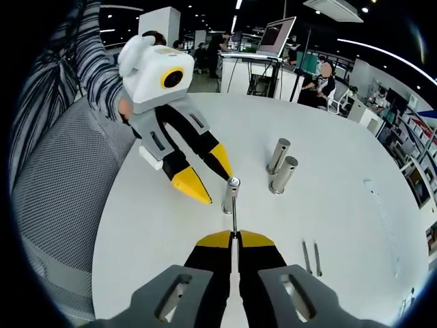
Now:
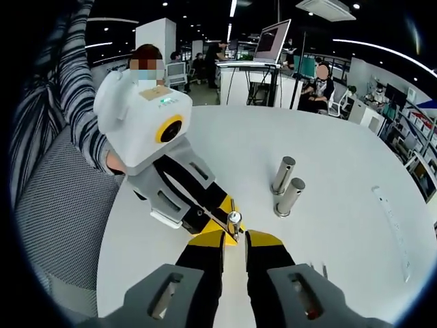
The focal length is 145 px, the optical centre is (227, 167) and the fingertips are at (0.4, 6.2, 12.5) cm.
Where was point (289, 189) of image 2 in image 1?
[283, 167]
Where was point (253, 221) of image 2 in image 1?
[249, 196]
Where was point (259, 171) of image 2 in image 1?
[256, 152]
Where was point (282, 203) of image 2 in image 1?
[276, 181]
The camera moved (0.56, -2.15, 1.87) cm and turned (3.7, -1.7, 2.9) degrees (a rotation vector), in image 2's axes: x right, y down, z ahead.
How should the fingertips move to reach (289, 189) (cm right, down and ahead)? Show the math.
Match in image 1: (283, 167)
Lens distortion: too large to triangulate
Depth: about 16.8 cm
Right of the camera: about 7.7 cm
Down from the camera: about 2.8 cm
From the fingertips = (right, down, depth) - fingertips = (7.7, 2.8, 16.8) - (0.4, 6.2, 12.5) = (7.3, -3.4, 4.3) cm
Between the fingers? no
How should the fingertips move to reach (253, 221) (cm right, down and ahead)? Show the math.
Match in image 1: (249, 196)
Lens distortion: too large to triangulate
Depth: about 19.3 cm
Right of the camera: about 3.7 cm
Down from the camera: about 7.8 cm
From the fingertips = (right, down, depth) - fingertips = (3.7, 7.8, 19.3) - (0.4, 6.2, 12.5) = (3.3, 1.6, 6.8) cm
Between the fingers? no
